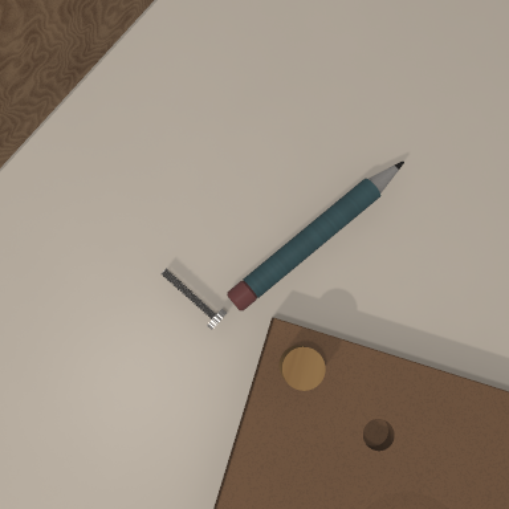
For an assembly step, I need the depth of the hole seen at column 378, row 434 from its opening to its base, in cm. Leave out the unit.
0.9
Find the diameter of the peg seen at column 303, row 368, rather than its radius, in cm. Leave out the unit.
1.7
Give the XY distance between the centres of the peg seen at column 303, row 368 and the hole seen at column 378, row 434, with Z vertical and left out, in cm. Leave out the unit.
4.1
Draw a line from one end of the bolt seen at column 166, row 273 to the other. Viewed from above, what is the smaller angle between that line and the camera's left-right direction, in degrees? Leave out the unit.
42
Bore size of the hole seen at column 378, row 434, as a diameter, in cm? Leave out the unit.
1.3
